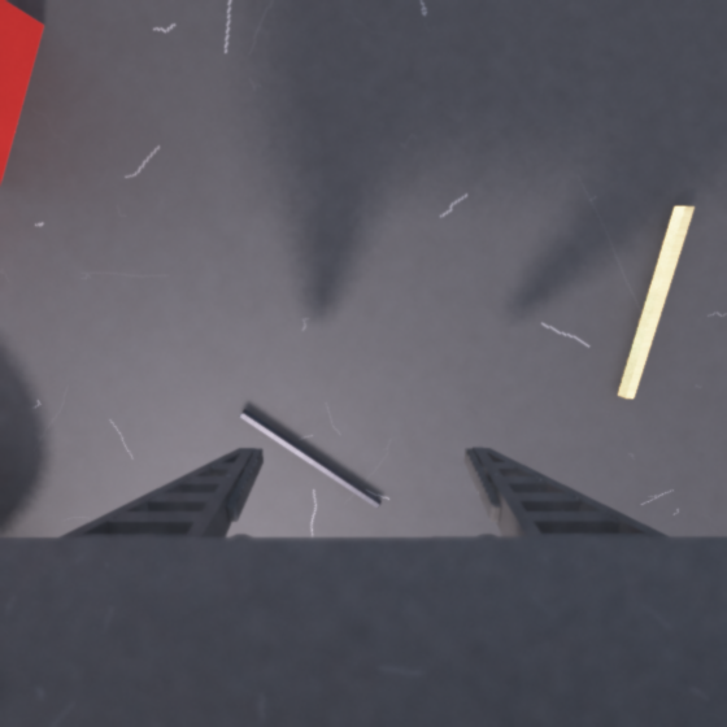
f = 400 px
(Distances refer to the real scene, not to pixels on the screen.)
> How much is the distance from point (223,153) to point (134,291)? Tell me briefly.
Straight-line distance, point (223,153) to point (134,291): 52 mm.
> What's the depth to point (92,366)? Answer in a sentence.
From the viewpoint of this photo, point (92,366) is 135 mm away.
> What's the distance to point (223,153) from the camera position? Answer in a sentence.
Point (223,153) is at a depth of 114 mm.
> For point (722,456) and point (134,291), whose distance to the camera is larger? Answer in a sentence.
Of the two, point (722,456) and point (134,291), the farther is point (722,456).
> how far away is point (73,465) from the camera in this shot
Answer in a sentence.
Point (73,465) sits 148 mm from the camera.
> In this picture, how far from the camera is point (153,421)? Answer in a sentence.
From the viewpoint of this photo, point (153,421) is 142 mm away.
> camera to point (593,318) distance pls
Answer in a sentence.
Point (593,318) has a depth from the camera of 130 mm.
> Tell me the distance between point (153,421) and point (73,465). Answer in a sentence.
The distance from point (153,421) to point (73,465) is 38 mm.
